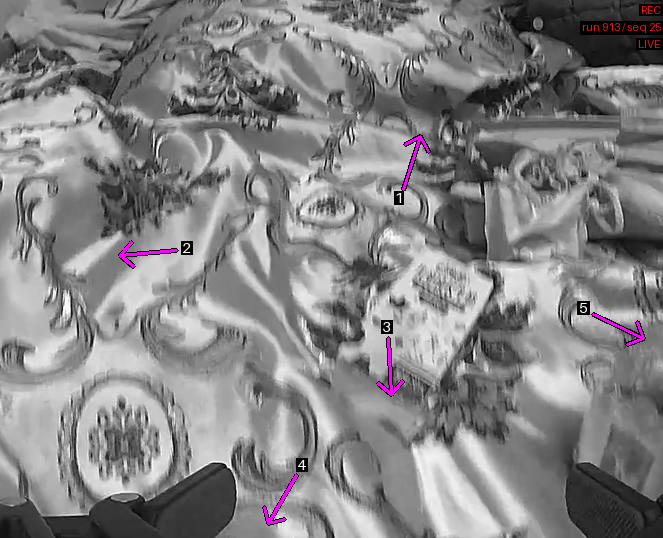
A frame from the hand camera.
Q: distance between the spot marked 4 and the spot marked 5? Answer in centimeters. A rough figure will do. 20 cm
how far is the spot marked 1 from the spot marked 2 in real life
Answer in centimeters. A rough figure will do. 38 cm
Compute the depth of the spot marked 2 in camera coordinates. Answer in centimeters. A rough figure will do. 35 cm
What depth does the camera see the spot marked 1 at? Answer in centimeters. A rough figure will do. 59 cm
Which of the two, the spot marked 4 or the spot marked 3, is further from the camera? the spot marked 3
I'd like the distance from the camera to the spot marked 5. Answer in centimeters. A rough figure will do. 23 cm
